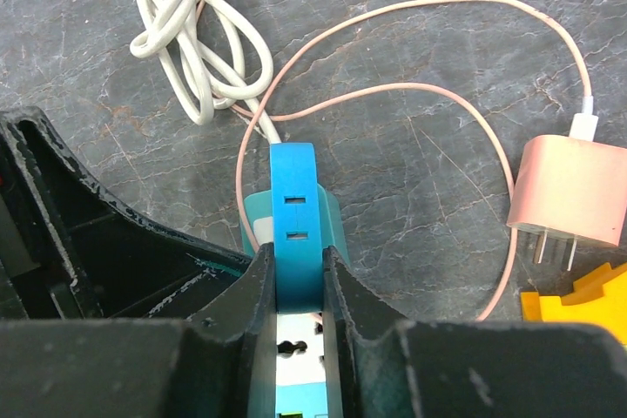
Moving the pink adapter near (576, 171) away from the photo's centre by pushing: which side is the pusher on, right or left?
left
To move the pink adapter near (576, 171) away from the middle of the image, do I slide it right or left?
right
